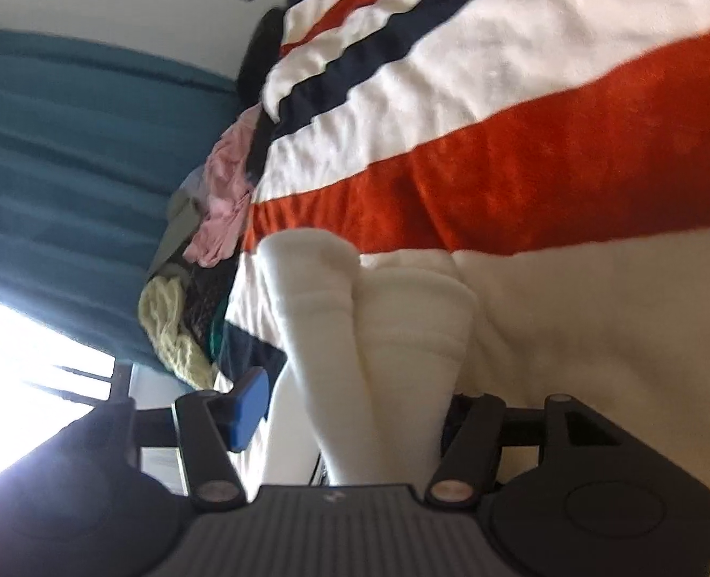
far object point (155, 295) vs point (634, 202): Point (155, 295).
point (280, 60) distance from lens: 63 cm.
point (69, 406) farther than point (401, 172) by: 124 cm.
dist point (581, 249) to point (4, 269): 197 cm.
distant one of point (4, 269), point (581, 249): Point (4, 269).
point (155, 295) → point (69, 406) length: 85 cm.
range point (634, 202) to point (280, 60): 67 cm.
